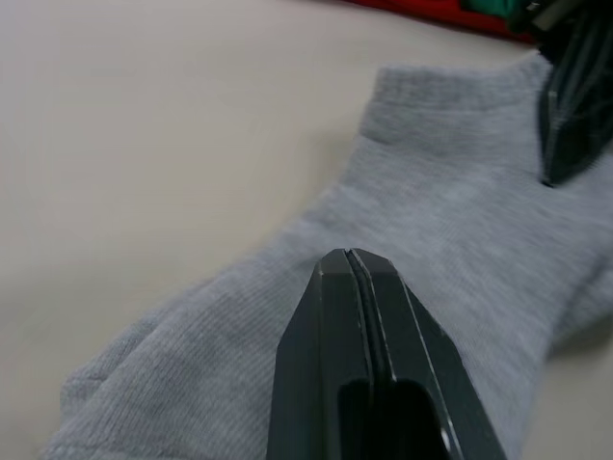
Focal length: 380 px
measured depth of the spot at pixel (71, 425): 0.069 m.
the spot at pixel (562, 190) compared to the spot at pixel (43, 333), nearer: The spot at pixel (43, 333).
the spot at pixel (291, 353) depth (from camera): 0.066 m.
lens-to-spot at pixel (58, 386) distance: 0.075 m.
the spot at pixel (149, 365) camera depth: 0.076 m.
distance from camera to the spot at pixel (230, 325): 0.085 m.
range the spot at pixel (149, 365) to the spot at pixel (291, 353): 0.031 m.
